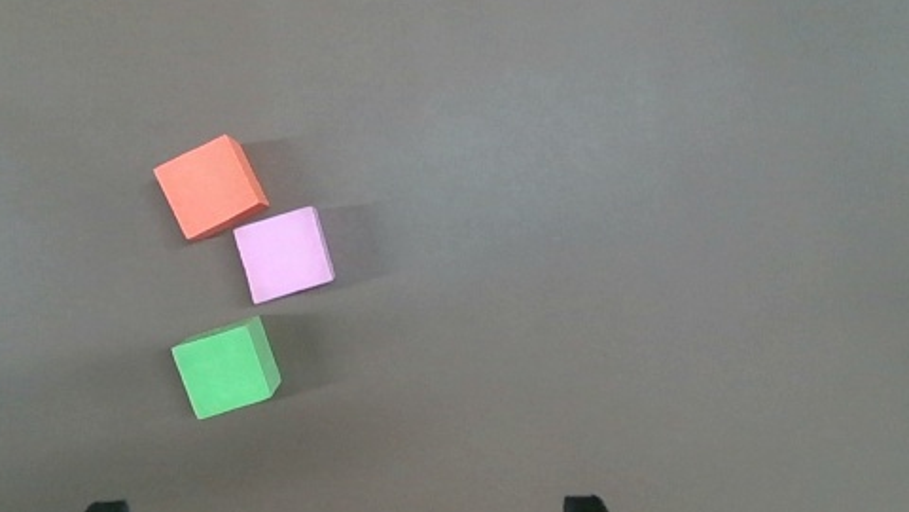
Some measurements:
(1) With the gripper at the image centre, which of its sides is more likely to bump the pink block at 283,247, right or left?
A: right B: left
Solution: B: left
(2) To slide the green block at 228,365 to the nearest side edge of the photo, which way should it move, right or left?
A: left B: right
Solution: A: left
